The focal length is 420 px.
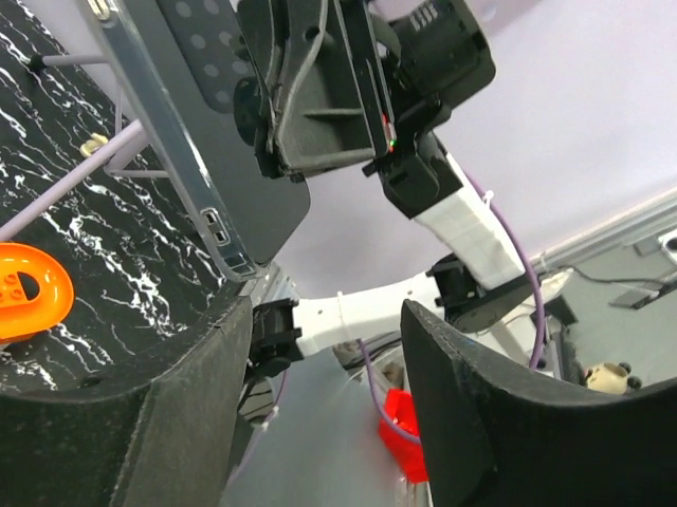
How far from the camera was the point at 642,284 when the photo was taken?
574 millimetres

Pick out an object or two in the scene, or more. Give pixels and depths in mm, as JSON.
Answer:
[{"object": "dark phone", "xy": [227, 158], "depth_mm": 137}]

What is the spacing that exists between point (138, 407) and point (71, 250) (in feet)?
1.742

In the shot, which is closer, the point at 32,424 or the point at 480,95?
the point at 32,424

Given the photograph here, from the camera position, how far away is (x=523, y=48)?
59.7 cm

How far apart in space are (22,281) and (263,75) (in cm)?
35.4

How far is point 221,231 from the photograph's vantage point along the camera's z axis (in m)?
0.125

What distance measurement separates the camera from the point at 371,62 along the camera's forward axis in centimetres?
22.2

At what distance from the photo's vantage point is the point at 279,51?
199 mm

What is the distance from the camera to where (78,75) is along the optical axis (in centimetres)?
67.2

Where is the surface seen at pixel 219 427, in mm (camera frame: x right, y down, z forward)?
(-28, 43, 104)

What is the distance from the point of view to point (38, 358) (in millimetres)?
415

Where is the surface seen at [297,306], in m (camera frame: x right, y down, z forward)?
(-0.044, 0.066, 0.552)

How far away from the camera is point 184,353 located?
9.1cm

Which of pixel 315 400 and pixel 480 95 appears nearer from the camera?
pixel 480 95

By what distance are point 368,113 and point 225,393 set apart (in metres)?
0.163

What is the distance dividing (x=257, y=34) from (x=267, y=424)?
55.4 cm

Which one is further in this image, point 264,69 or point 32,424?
point 264,69
